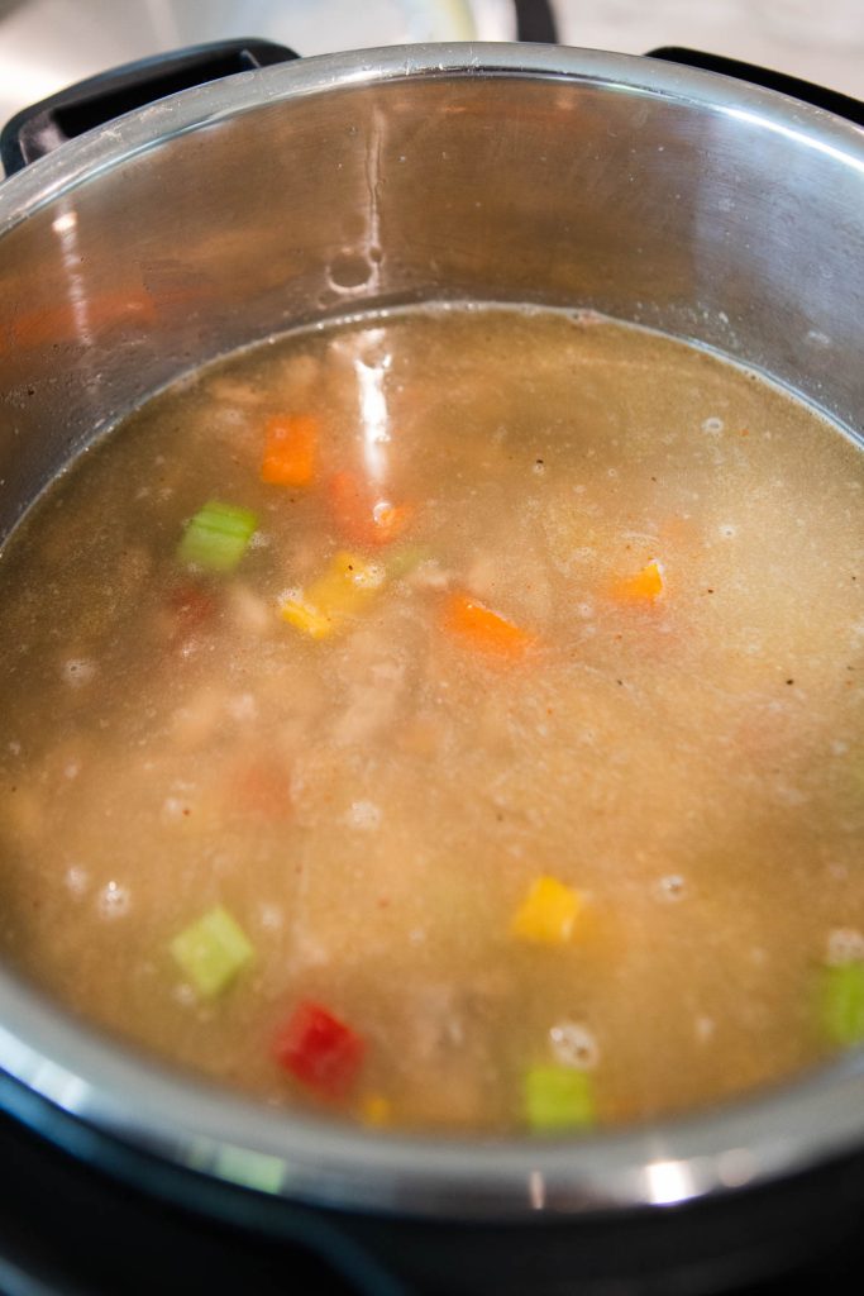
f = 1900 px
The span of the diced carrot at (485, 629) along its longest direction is 0.019 m.
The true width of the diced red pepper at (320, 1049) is 0.016 m.
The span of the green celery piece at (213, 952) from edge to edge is 0.014 m.
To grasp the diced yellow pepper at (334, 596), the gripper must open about 0.011 m.
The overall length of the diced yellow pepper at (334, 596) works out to 0.022 m.
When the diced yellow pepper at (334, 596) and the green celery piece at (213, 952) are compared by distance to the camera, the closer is the green celery piece.
